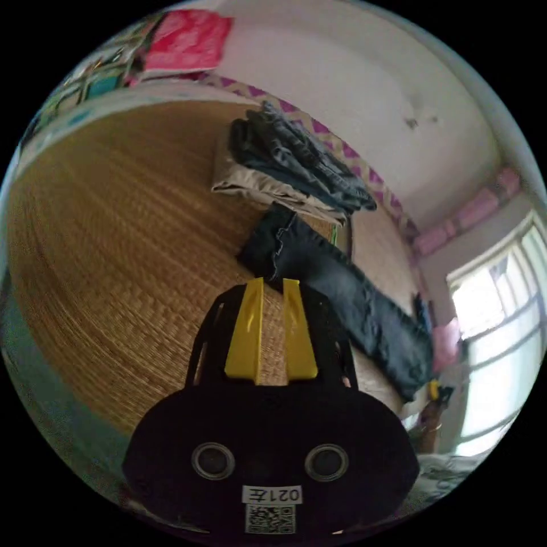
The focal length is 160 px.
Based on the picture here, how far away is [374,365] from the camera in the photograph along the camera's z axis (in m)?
0.36

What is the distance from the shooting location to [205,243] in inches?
9.04

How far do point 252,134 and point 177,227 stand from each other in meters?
0.27

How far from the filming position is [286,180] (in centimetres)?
33.3

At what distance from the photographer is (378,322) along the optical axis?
0.41m

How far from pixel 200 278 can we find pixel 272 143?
0.29 m

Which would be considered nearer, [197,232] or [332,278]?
[197,232]

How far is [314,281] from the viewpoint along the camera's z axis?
0.30 metres

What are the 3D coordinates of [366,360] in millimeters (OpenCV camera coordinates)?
(232, 214, 346)

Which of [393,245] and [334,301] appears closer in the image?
[334,301]

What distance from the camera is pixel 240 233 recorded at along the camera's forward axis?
273 mm

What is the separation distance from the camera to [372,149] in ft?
4.24

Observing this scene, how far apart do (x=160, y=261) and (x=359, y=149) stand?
2185 mm

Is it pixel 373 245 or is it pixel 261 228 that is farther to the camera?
pixel 373 245

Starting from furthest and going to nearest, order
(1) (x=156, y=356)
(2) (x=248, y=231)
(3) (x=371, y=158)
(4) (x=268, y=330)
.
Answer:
1. (3) (x=371, y=158)
2. (2) (x=248, y=231)
3. (4) (x=268, y=330)
4. (1) (x=156, y=356)

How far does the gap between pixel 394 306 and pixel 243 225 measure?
0.63 m

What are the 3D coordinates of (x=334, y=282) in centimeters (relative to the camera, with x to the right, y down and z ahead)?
(12.7, 0.9, 34.0)

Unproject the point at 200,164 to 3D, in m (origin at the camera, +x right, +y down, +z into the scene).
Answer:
(-0.176, -0.261, 0.292)

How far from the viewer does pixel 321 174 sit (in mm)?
327

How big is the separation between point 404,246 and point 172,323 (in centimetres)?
202.9

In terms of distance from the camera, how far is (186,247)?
211mm

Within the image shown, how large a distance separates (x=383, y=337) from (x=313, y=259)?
0.33m

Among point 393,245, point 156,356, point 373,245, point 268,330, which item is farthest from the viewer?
point 393,245
